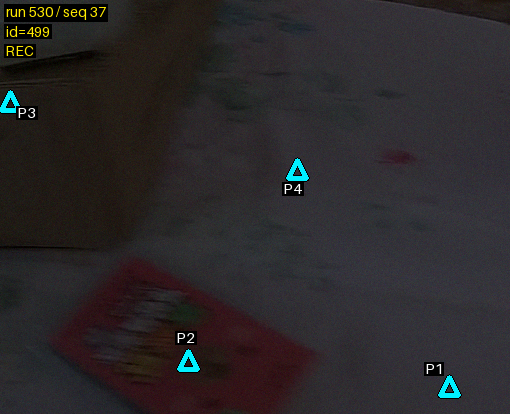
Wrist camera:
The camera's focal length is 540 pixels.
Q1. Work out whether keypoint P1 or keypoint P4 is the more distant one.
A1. keypoint P4

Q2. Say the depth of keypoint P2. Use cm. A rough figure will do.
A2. approx. 16 centimetres

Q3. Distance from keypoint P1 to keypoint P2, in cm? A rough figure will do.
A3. approx. 9 centimetres

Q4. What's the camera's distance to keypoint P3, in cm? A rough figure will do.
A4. approx. 15 centimetres

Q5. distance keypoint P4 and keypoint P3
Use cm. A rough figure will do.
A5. approx. 13 centimetres

